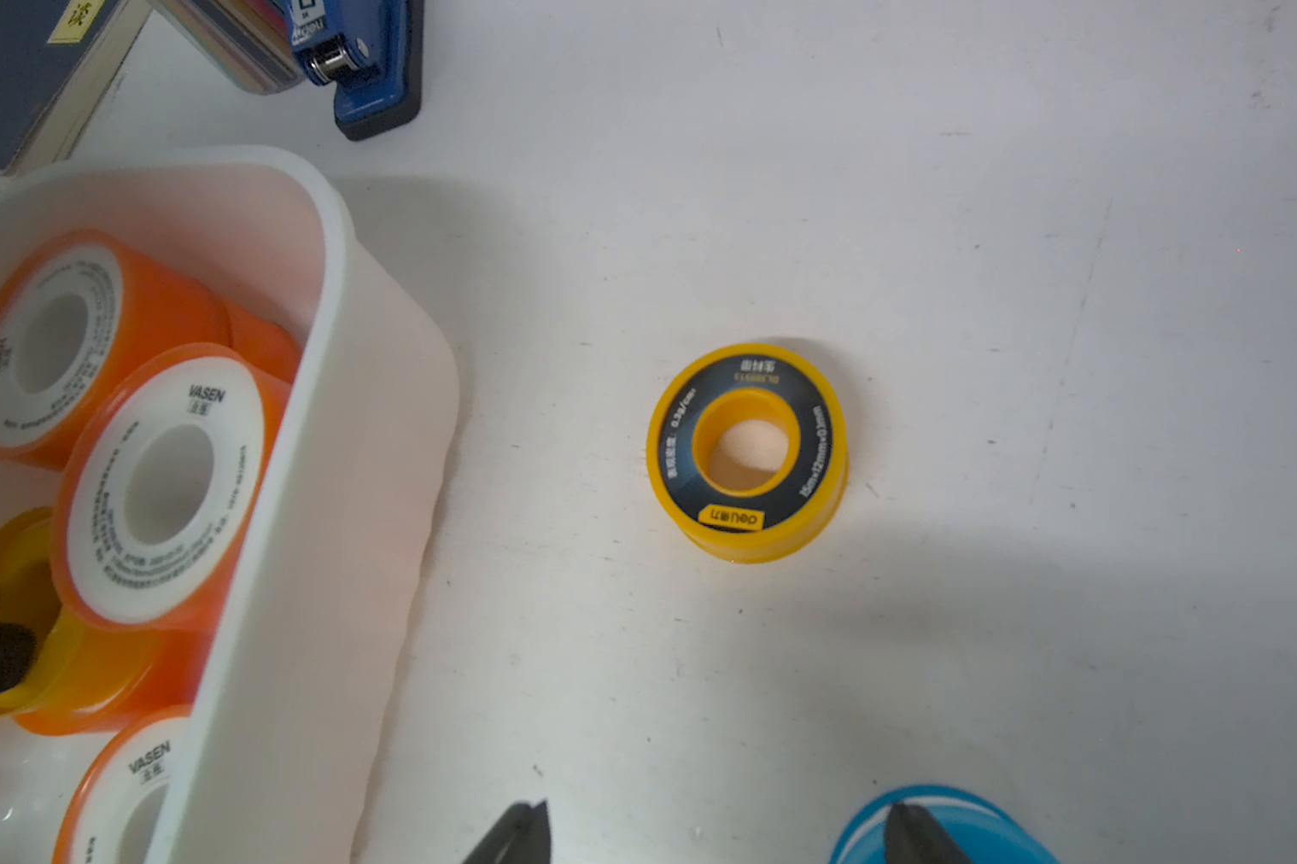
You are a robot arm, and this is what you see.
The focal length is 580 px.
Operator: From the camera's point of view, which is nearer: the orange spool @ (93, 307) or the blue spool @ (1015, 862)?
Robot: The blue spool is closer.
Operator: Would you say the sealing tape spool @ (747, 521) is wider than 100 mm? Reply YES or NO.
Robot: NO
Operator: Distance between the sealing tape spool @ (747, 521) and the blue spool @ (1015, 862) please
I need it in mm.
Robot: They're about 89 mm apart.
